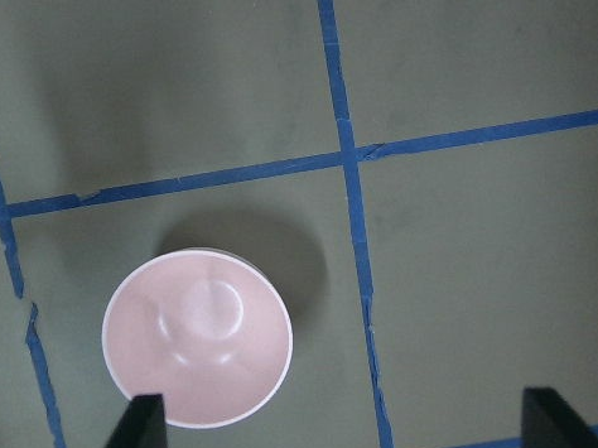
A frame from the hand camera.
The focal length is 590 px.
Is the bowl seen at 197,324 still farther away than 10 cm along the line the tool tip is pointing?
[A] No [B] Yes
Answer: [B] Yes
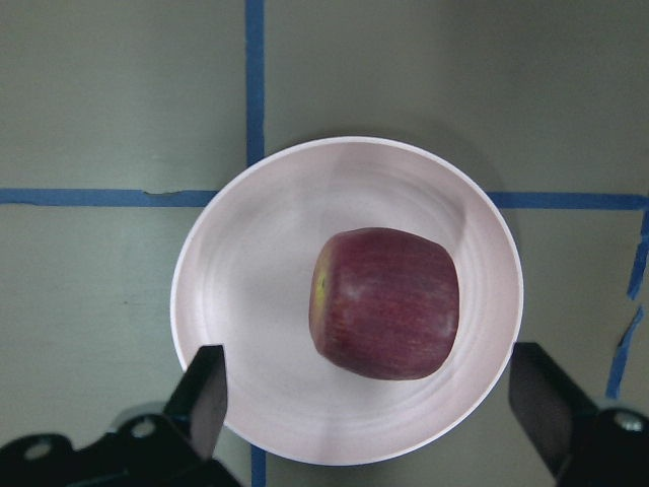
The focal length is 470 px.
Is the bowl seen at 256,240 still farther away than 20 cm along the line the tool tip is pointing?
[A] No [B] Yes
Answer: [A] No
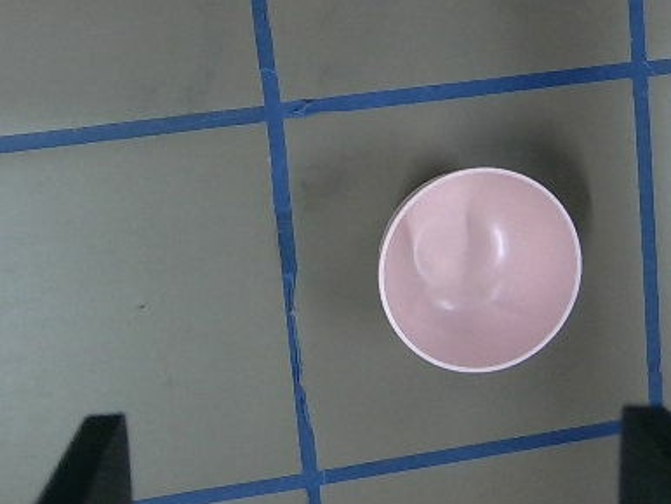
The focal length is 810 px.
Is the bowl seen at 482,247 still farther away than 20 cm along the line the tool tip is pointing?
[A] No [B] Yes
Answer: [B] Yes
